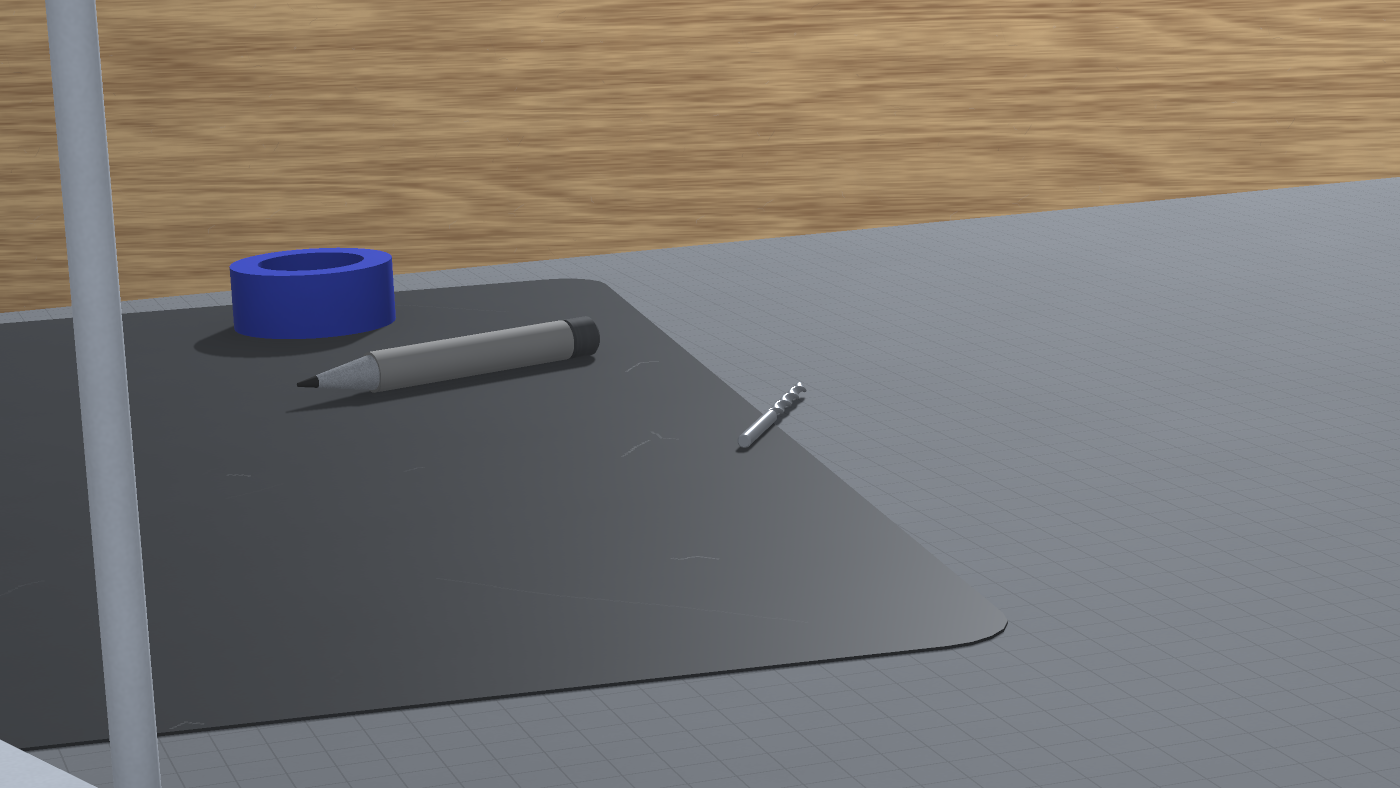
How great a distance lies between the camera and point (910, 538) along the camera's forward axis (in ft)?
2.103

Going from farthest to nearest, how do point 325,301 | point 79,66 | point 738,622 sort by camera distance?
point 325,301 > point 738,622 > point 79,66

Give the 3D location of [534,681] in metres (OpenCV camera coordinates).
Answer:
(-0.030, 0.053, 0.554)

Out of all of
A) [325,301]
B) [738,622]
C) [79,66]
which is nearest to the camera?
[79,66]

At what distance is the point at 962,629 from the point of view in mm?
575

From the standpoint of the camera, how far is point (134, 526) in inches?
16.64

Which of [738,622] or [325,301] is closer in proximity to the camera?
[738,622]

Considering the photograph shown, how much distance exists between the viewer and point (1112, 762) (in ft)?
1.639

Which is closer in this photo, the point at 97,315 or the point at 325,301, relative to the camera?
the point at 97,315

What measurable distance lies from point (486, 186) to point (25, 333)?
317.9 cm

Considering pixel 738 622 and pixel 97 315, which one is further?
pixel 738 622

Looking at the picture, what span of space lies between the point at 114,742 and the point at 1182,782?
0.568ft

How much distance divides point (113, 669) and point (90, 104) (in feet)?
0.263

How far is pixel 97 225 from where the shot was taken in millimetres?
412

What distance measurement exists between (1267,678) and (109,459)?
224 millimetres

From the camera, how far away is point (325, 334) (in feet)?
2.918

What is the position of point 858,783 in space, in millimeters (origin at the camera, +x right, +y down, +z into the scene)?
(26, 64, 495)

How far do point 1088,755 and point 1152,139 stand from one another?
3.504 metres

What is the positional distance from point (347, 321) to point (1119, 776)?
442 mm

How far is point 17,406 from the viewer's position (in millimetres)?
812

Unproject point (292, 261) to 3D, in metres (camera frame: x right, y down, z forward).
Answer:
(-0.125, -0.041, 0.923)

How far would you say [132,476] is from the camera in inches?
16.60

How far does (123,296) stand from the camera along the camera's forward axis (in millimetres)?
4189
